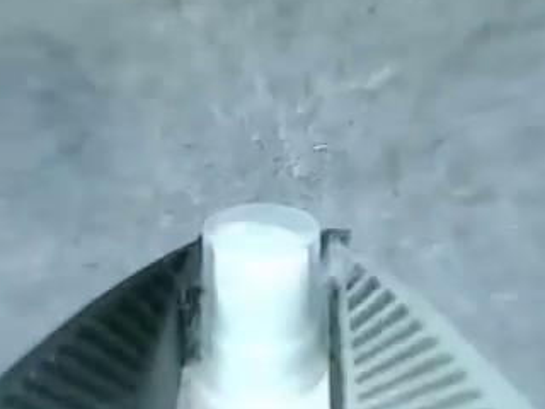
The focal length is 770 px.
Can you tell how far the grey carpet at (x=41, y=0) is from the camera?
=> 20.4 cm
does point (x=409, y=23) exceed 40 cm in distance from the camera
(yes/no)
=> No
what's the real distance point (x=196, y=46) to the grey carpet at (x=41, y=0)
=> 4.5 cm
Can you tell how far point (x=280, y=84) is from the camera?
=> 20.0 cm
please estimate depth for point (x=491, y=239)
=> 20.1 cm
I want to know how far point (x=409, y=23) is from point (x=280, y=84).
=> 3.6 cm
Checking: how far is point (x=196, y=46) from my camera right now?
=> 20.1 cm
